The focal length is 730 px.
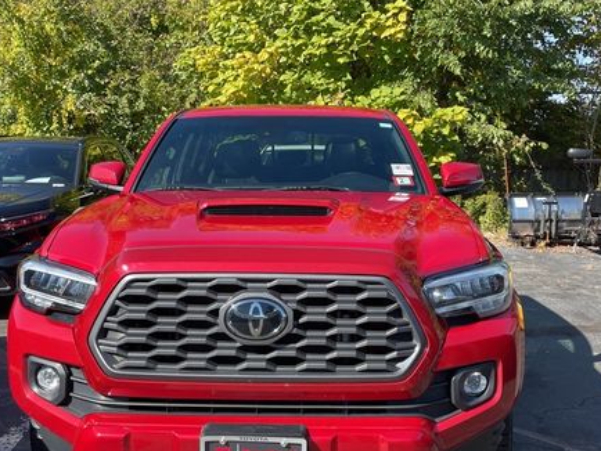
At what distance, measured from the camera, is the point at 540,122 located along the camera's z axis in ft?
47.9

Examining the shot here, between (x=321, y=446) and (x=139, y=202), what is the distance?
1554 millimetres

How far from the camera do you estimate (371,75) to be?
11839 mm

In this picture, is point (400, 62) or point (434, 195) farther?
point (400, 62)

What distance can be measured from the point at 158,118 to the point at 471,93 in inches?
240

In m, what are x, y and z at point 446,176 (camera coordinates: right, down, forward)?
(0.85, -0.29, 4.29)

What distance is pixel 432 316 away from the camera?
8.60 feet

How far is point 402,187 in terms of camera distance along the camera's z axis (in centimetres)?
389

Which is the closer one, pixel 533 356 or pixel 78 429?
pixel 78 429

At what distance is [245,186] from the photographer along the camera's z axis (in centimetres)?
386

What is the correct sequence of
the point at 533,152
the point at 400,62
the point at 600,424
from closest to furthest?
the point at 600,424
the point at 400,62
the point at 533,152

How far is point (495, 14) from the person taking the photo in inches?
448

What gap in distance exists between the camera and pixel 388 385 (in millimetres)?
2530

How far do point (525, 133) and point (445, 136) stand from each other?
12.3 feet

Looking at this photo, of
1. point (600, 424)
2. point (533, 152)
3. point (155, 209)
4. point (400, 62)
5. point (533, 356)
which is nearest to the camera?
point (155, 209)

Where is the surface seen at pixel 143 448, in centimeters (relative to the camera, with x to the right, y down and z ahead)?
(-55, 78, 252)

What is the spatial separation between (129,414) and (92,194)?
535 centimetres

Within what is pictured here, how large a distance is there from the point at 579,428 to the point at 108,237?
2993 mm

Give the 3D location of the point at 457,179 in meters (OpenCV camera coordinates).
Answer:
(0.91, -0.27, 4.25)

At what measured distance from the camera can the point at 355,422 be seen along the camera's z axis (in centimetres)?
254

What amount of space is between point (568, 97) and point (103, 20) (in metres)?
8.94

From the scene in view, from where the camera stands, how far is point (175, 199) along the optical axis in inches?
137

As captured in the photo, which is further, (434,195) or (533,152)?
(533,152)
